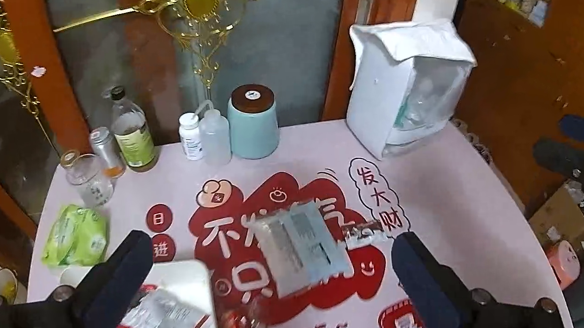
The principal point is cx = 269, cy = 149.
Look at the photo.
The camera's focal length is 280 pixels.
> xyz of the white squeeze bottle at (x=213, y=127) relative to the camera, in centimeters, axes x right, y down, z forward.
[-10.6, -5.2, 53.8]
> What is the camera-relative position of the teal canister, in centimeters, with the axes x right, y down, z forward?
[-3.3, -9.2, 54.7]
